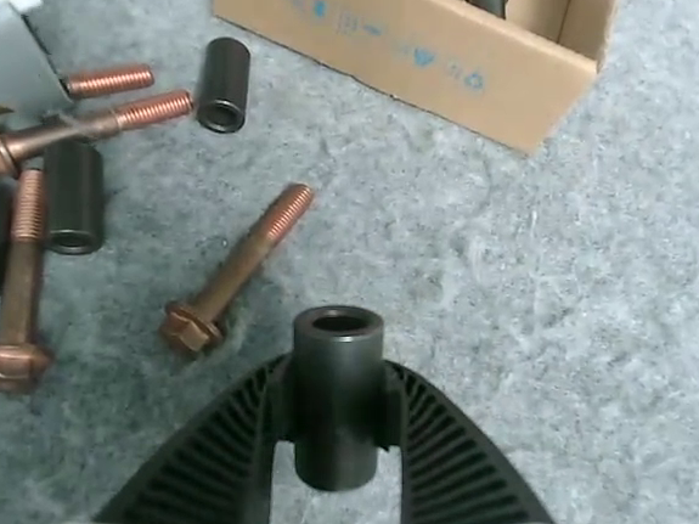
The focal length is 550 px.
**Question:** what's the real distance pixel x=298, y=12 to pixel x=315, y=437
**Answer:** 16.9 cm

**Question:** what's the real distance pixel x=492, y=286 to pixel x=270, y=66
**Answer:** 12.9 cm

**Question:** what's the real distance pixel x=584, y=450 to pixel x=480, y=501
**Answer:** 12.1 cm

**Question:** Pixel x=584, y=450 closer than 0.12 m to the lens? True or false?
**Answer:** false

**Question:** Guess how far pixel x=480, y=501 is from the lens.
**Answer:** 8.4 cm

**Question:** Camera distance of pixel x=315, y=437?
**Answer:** 11.8 cm

